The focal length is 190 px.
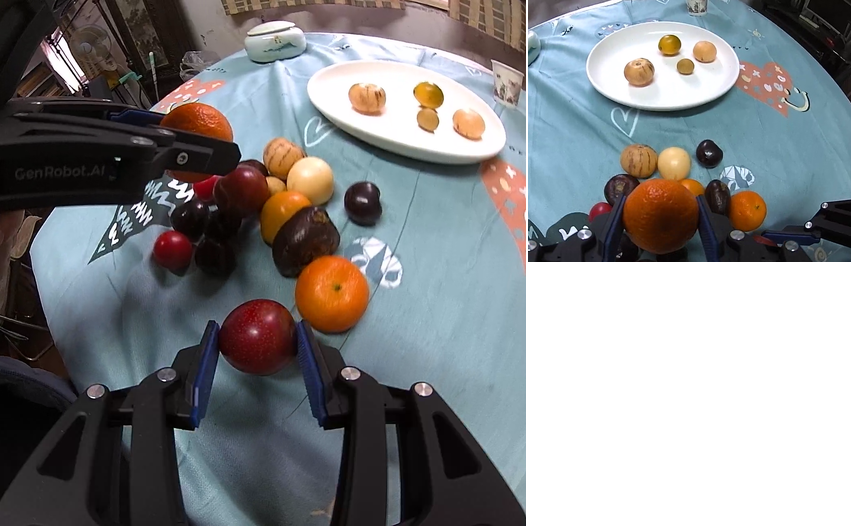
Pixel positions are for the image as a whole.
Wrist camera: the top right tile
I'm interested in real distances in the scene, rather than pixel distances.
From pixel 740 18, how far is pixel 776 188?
47.9 cm

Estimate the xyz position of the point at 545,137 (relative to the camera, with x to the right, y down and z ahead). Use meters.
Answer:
(-0.206, 0.005, 0.217)

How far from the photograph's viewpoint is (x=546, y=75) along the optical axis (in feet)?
0.94

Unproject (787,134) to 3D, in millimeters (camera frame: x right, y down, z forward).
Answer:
(157, 2, 272)

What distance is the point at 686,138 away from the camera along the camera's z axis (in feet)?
0.79

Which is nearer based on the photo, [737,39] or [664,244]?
[664,244]

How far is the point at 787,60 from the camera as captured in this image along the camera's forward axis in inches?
15.12

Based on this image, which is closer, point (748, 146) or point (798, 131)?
point (748, 146)

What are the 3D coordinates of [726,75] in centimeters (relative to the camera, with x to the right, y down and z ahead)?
(6.3, -9.3, 30.2)

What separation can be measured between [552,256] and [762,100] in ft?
1.07

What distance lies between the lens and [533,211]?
15.5 cm

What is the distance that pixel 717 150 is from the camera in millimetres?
219

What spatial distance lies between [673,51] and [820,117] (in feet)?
1.00

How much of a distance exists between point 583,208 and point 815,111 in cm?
41.3

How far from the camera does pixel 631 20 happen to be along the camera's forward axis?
423 millimetres

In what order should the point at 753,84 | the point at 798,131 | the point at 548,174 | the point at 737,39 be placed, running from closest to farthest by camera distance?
1. the point at 548,174
2. the point at 798,131
3. the point at 753,84
4. the point at 737,39

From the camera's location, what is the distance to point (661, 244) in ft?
0.28

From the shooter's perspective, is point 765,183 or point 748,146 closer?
point 765,183

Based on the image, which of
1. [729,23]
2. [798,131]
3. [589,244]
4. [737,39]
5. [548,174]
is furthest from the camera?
[729,23]

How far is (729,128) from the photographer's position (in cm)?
26.0

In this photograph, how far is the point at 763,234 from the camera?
0.15 m

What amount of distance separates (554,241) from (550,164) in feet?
0.34

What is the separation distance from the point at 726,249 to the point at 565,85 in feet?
1.11
